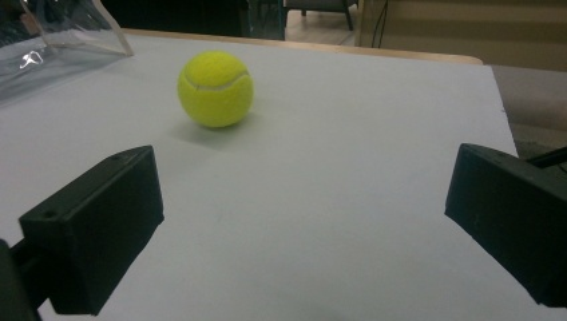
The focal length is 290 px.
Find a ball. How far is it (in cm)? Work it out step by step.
Location: (215, 88)
Edges: (177, 89), (253, 89)
Span in the image = 253 − 177 = 76 px
Actual span ≈ 6.3 cm
Distance = focal length × actual span ÷ span in the image = 290 × 6.3 ÷ 76 = 24.0 cm
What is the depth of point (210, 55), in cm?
24.1
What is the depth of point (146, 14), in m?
1.058
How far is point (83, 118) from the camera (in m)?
0.304
